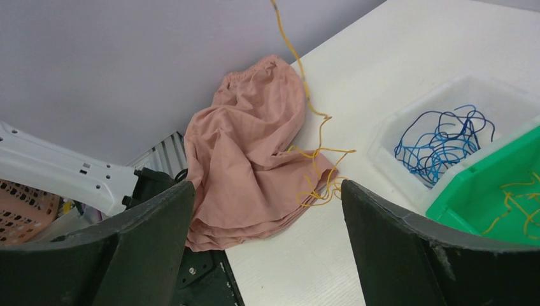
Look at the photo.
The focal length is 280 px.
The lateral shift required before the jaws line up with the pink cloth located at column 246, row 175 is 3.7 cm to the left.
Projected onto the approach axis, the distance from the fingertips to the pink cloth comes to 19.3 cm.
